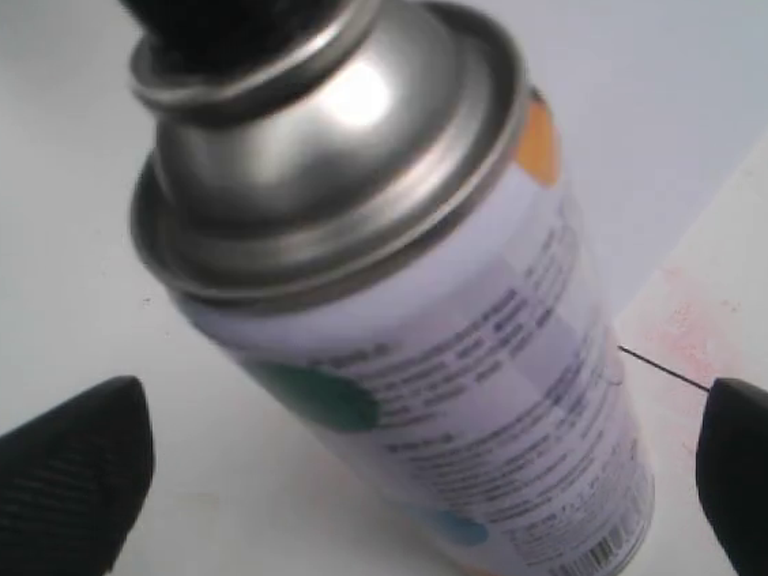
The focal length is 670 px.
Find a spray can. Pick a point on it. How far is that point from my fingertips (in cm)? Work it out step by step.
Where the fingertips would meet: at (422, 461), depth ≈ 12.0 cm
Spray can: at (356, 214), depth ≈ 7.5 cm
Forward = object depth - fingertip depth = 7.5 - 12.0 = -4.5 cm
Right of the fingertips ≈ -0.8 cm
Down from the fingertips ≈ -4.0 cm
Straight-line distance = sqrt(forward^2 + right^2 + down^2) = sqrt((-4.5)^2 + (-0.8)^2 + (-4.0)^2) = 6.1 cm
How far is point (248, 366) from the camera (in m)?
0.092
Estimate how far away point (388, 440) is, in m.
0.098
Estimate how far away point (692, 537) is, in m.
0.168
